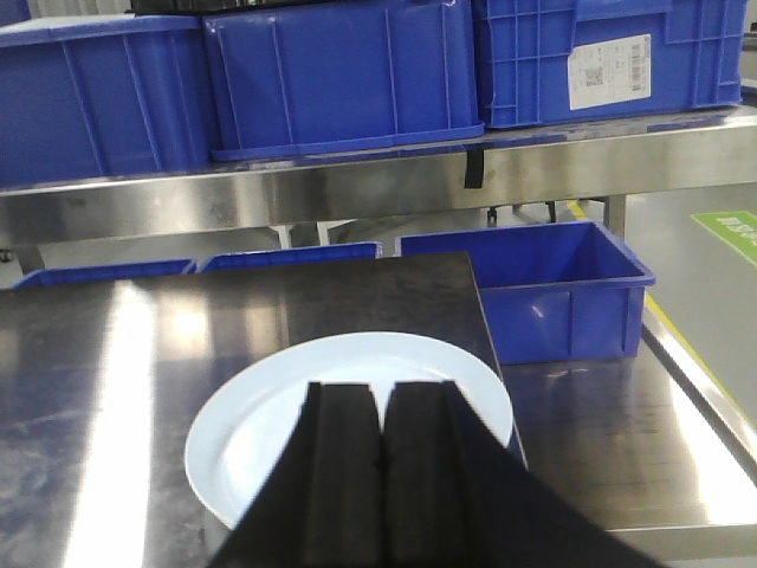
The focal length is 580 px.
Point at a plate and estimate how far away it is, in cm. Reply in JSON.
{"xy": [238, 438], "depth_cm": 36.0}
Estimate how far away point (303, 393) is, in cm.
40.0
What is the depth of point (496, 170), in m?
0.581
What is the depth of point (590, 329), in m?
1.104
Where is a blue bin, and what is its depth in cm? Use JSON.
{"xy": [367, 73], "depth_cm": 73.2}
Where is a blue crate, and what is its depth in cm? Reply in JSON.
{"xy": [561, 286], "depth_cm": 106.8}
